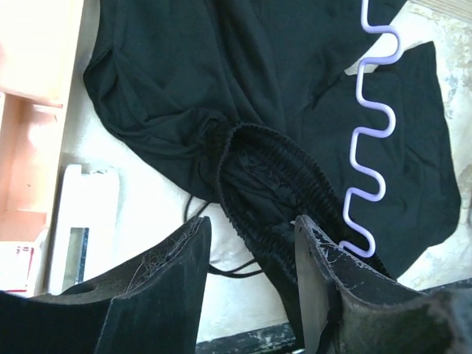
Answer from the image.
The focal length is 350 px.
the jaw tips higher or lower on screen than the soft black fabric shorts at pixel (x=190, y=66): lower
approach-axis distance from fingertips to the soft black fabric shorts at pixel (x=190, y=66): 18.0 centimeters
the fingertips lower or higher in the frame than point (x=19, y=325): higher
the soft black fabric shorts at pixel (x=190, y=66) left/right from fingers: 6.1 centimeters to the left
